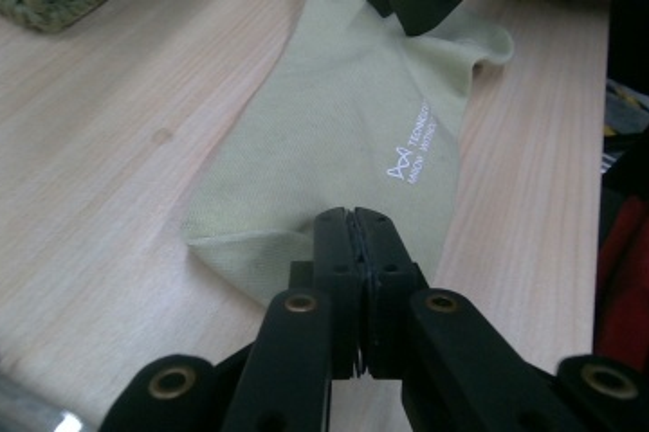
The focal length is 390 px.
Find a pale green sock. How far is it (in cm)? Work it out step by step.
Pixel: (339, 141)
Edge pixels: (243, 112), (456, 187)
Size in pixels = sqrt((456 - 243)^2 + (187 - 112)^2) = 226 px
True size ≈ 7.9 cm
Distance = focal length * true size / size in pixels = 390 * 7.9 / 226 = 13.6 cm
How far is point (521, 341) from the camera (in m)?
0.118
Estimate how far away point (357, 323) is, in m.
0.073
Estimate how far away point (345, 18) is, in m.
0.165
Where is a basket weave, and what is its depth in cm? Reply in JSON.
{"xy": [47, 17], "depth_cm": 12.2}
